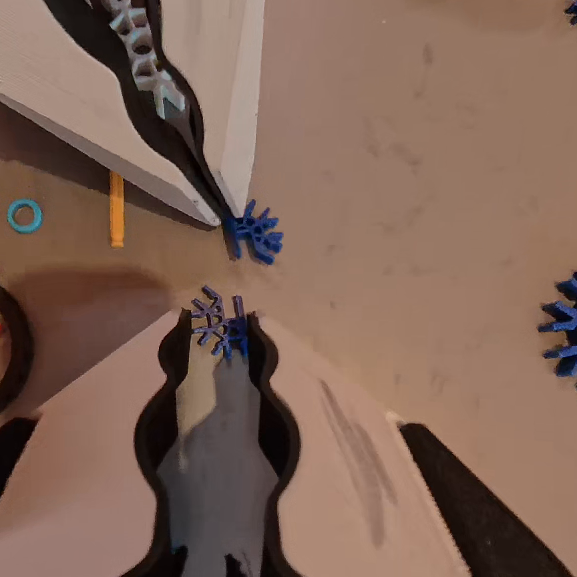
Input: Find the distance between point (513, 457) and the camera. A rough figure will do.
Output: Approximately 16 cm
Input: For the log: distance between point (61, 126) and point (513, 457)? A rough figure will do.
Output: Approximately 15 cm
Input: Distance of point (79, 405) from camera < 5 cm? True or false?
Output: False
